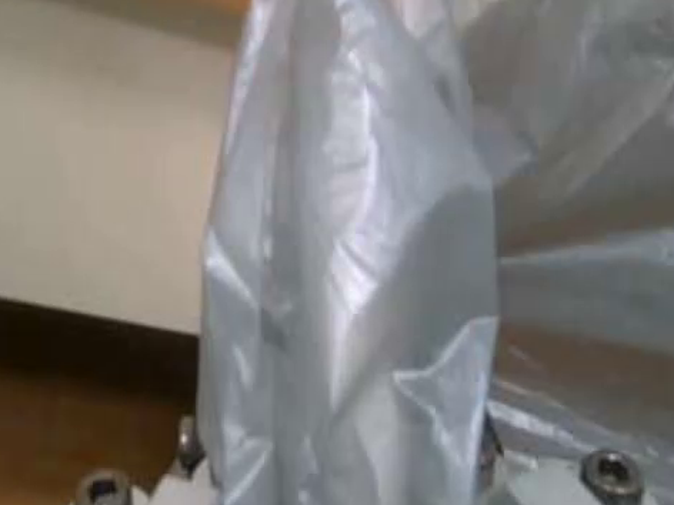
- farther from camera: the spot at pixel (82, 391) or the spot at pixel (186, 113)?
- The spot at pixel (82, 391).
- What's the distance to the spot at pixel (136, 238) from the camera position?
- 0.367 meters.
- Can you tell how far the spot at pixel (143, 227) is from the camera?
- 0.365 meters.
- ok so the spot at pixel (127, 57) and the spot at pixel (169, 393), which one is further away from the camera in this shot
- The spot at pixel (169, 393).
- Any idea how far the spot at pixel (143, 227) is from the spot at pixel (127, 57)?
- 0.072 meters.
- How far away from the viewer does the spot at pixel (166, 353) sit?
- 0.705 meters.
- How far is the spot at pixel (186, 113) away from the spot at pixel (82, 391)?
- 0.366 meters.
